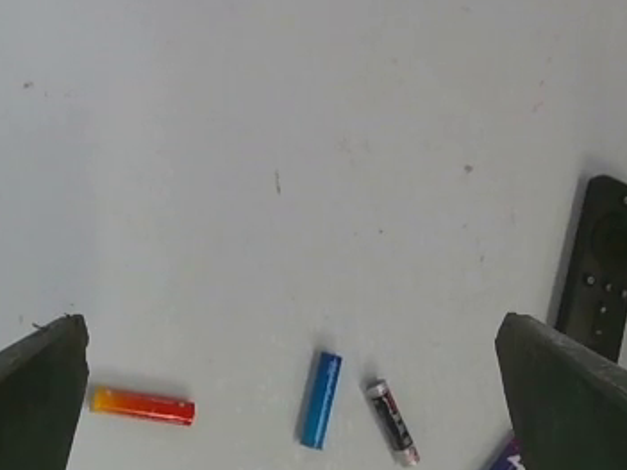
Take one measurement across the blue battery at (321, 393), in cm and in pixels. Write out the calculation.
True size ≈ 4.3 cm
Opposite edges: (309, 447), (331, 355)
Size in the image = √((331 − 309)² + (447 − 355)²) = 95 px
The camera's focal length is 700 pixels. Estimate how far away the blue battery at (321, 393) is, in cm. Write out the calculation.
Distance from the camera = focal length × true size ÷ size in the image = 700 × 4.3 ÷ 95 = 31.7 cm
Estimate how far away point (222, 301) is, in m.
0.31
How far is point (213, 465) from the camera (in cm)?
30.3
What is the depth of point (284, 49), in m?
0.34
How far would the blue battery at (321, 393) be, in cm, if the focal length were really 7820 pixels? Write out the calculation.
Distance from the camera = focal length × true size ÷ size in the image = 7820 × 4.3 ÷ 95 = 354.0 cm
